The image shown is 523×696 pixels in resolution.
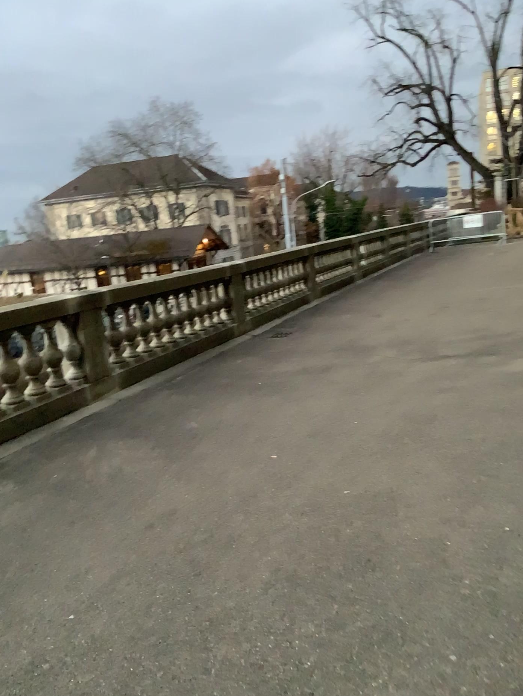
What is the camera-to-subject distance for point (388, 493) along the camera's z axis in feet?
10.3

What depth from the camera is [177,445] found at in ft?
14.3

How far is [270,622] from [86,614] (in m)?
0.77

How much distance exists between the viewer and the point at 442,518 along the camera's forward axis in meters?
2.81

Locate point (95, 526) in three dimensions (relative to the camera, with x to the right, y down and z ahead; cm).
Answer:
(-89, 96, 319)

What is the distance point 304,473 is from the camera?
11.6 feet

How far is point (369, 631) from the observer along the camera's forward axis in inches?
83.4

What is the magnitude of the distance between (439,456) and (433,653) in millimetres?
1648

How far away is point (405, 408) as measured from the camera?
14.8 feet

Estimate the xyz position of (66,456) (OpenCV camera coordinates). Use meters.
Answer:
(-1.46, 0.82, 4.49)

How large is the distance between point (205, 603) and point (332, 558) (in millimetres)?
583

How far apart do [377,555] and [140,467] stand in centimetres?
193

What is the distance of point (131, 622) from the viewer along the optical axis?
2336 mm

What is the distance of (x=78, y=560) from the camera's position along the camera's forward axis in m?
2.86

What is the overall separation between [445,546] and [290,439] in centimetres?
168

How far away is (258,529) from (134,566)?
0.61 metres

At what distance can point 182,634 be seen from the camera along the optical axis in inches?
87.8

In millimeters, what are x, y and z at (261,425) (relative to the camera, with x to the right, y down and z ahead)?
(2, 592, 4538)
